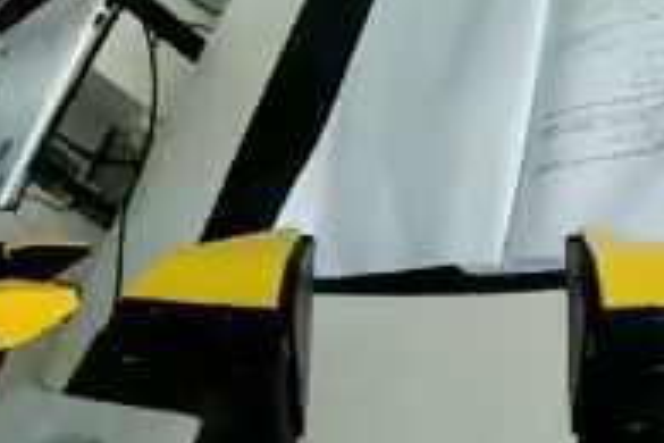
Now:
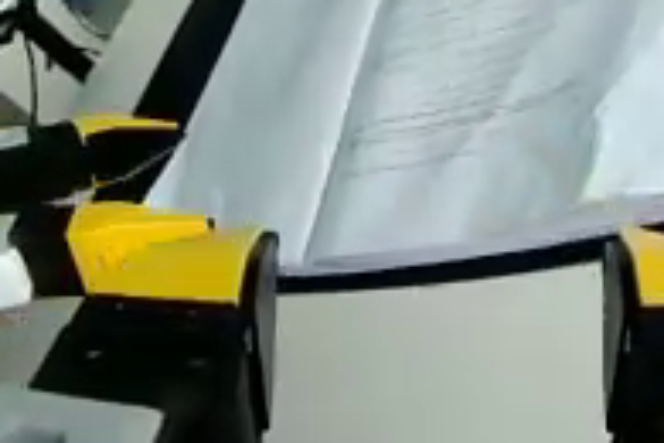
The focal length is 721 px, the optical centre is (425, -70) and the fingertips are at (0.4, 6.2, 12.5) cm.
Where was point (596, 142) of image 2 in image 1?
out of view
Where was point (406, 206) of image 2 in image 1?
[628, 197]
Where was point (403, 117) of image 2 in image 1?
[609, 101]
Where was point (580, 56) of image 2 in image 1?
out of view
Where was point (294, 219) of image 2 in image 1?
[485, 214]
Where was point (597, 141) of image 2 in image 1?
out of view
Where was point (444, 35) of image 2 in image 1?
[640, 12]
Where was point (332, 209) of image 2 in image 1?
[532, 202]
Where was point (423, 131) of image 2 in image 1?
[636, 115]
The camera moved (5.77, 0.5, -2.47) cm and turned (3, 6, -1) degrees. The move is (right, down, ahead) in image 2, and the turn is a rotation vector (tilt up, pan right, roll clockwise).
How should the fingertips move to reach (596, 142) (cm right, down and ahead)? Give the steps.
Match in image 1: out of view, so can't triangulate
Depth by eye ≈ 25.4 cm
Right of the camera ≈ 6.3 cm
Down from the camera ≈ 7.9 cm
From the fingertips = (right, down, depth) - fingertips = (6.3, 7.9, 25.4) - (0.4, 6.2, 12.5) = (5.9, 1.7, 12.9) cm
If I closed now, would that point be between the fingertips? no
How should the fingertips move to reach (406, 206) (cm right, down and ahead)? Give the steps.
Match in image 1: (628, 197)
Lens distortion: too large to triangulate
Depth by eye ≈ 29.5 cm
Right of the camera ≈ -0.8 cm
Down from the camera ≈ 11.9 cm
From the fingertips = (right, down, depth) - fingertips = (-0.8, 11.9, 29.5) - (0.4, 6.2, 12.5) = (-1.2, 5.7, 17.0) cm
If I closed now, would that point be between the fingertips? no
